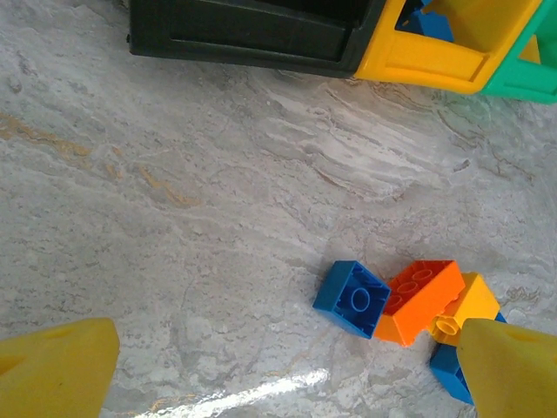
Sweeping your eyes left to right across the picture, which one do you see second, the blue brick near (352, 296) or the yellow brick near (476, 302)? the yellow brick
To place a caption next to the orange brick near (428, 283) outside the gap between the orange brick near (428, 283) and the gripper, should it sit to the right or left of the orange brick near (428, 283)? right
